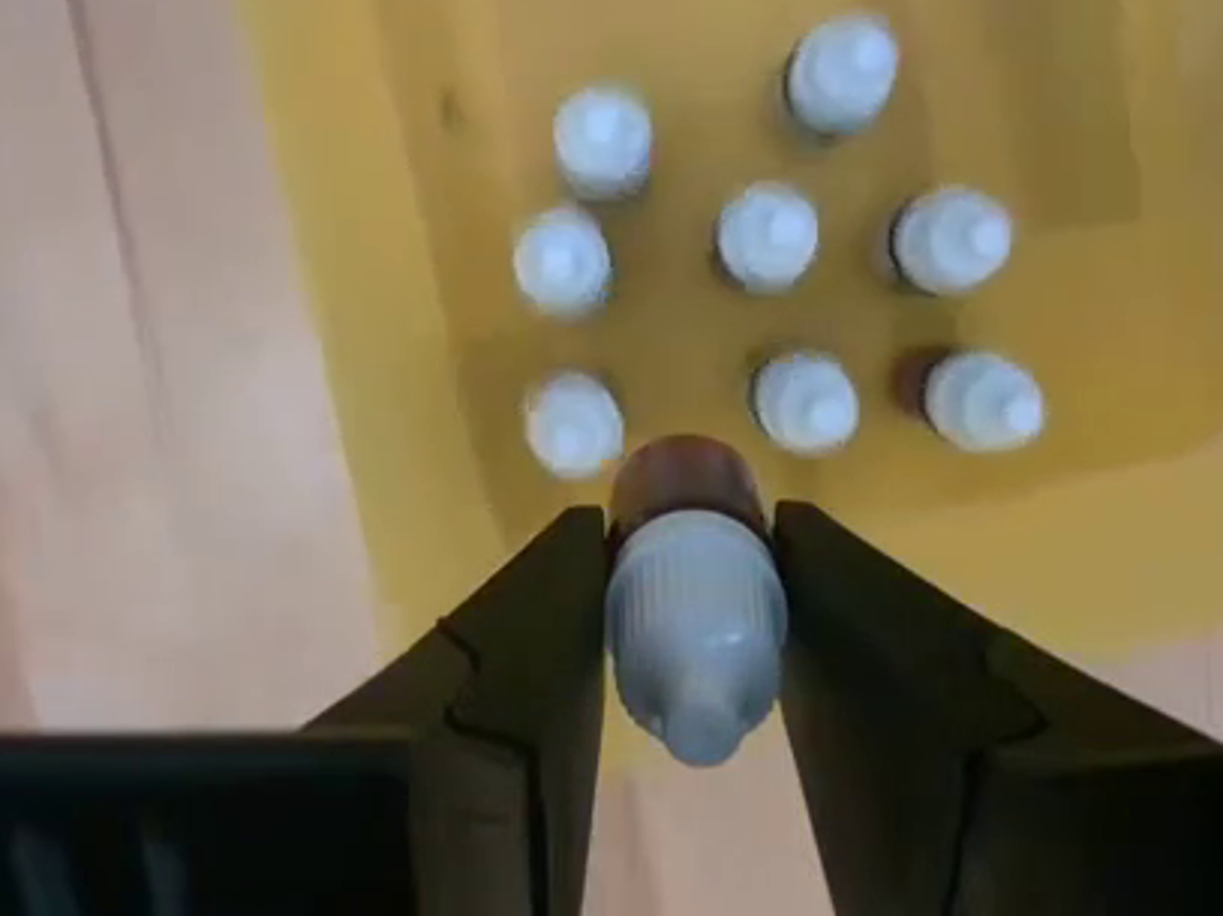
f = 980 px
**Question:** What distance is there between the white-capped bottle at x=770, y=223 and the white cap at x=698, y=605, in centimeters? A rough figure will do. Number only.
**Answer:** 10

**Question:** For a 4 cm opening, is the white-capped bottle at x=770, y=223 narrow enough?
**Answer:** Yes.

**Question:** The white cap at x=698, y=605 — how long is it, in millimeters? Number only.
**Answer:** 22

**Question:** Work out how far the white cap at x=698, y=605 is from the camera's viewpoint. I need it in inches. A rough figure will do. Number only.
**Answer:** 3

